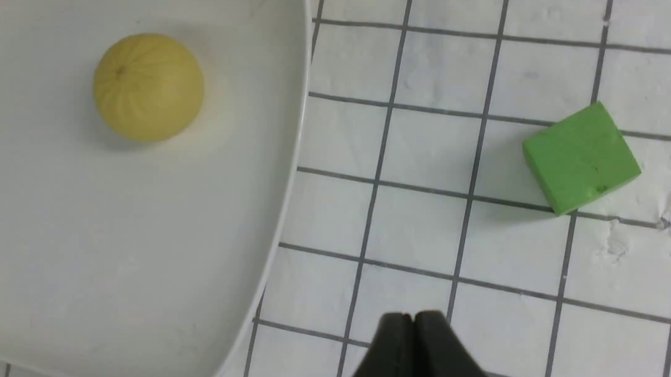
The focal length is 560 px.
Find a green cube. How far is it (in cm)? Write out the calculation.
Position in the image: (580, 157)
Endpoints: (560, 121), (600, 197)
Size in the image = √((600 - 560)² + (197 - 121)²) = 86 px
Physical size ≈ 3.5 cm
Distance from the camera = focal length · physical size / size in the image = 560 · 3.5 / 86 = 22.8 cm
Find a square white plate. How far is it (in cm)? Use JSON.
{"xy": [135, 274], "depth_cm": 30.1}
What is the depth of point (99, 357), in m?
0.297
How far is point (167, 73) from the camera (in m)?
0.278
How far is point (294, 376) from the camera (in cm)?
28.5
